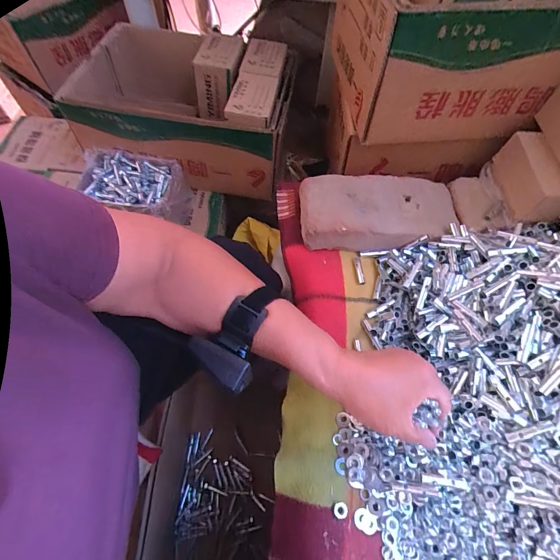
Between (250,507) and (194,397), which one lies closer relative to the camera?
(250,507)

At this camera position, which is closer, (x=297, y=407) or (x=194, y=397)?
(x=297, y=407)

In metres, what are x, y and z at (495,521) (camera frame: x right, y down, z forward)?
(0.204, 0.229, 0.308)

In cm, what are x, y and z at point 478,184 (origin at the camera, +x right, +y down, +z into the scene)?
(31.4, -15.1, 51.6)

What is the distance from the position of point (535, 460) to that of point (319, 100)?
2.796ft

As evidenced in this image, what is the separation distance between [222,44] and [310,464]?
2.565ft

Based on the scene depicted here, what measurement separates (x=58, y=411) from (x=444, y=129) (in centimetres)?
58.8

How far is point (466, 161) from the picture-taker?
54.8 cm

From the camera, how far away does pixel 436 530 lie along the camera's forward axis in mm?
318

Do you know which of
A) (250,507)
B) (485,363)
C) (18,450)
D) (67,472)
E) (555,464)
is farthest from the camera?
(250,507)

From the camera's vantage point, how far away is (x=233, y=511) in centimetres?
69.2

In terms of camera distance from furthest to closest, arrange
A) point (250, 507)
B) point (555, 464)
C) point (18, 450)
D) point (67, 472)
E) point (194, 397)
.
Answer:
point (194, 397) → point (250, 507) → point (555, 464) → point (67, 472) → point (18, 450)

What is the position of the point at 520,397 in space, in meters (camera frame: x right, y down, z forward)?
(0.254, 0.124, 0.344)

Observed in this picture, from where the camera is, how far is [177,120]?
1.918 ft

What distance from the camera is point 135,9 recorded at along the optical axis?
2.421ft

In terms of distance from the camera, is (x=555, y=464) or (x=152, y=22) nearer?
(x=555, y=464)

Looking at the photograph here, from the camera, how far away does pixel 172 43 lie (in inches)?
26.40

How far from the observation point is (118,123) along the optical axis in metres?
0.596

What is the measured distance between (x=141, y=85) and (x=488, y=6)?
677mm

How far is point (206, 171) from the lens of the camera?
0.671m

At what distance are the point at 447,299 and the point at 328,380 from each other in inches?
8.26

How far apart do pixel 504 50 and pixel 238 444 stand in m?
0.840

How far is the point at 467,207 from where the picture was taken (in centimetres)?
49.8
